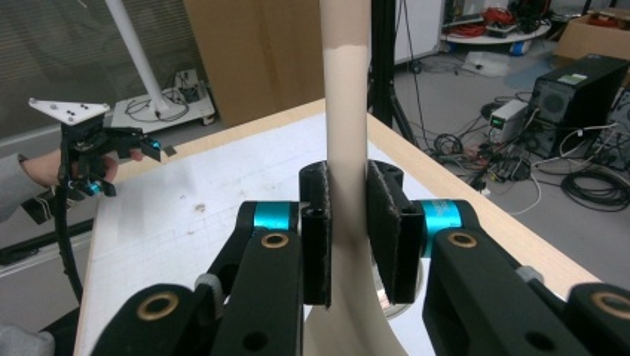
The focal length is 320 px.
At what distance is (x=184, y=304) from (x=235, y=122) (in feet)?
7.076

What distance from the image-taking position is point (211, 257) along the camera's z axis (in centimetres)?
45.3

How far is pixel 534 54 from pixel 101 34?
3.077 meters

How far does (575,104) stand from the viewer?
129.4cm

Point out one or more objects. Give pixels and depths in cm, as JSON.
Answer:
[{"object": "spatula handle", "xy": [346, 149], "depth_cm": 10.4}]

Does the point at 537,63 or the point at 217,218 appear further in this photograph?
the point at 537,63

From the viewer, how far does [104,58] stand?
2240mm

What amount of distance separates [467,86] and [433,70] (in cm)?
36.3

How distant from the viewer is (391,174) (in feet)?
0.322

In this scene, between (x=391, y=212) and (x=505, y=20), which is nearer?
(x=391, y=212)

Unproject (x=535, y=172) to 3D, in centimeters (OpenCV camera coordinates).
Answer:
(98.6, -2.1, 143.4)

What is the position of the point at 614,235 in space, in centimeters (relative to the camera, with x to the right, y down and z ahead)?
(106.7, 20.6, 114.3)

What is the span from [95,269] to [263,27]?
67.23 inches

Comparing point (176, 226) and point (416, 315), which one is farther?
point (176, 226)

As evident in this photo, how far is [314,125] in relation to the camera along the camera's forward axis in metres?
0.708

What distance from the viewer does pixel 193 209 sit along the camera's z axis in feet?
1.765

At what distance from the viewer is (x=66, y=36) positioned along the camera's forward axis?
2.100 metres

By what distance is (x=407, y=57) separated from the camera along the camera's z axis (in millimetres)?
2383
